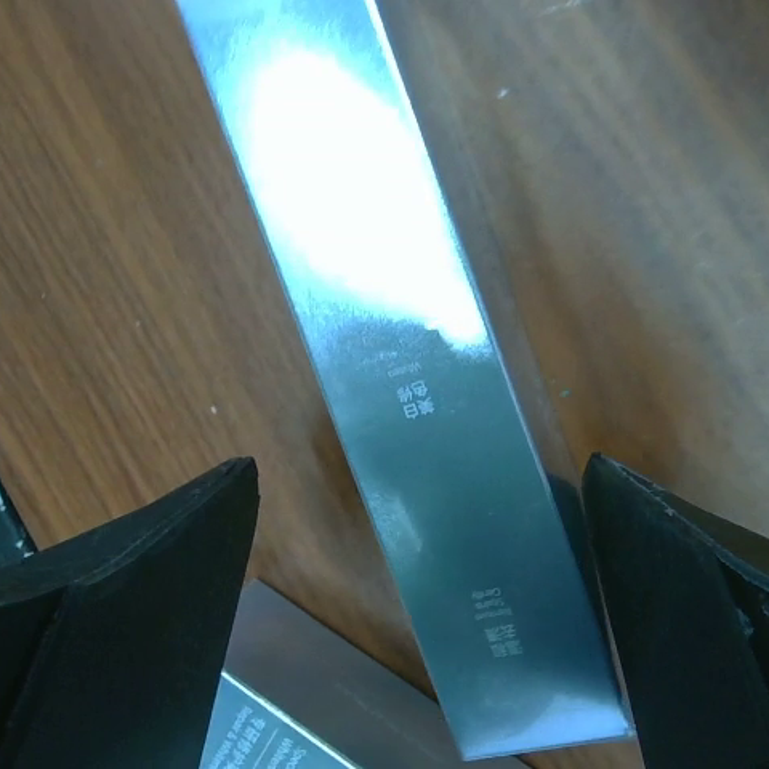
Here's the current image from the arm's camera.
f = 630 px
Input: How far off is the silver toothpaste box near 303,79 from the hand's fingertips?
Output: 8.6 centimetres
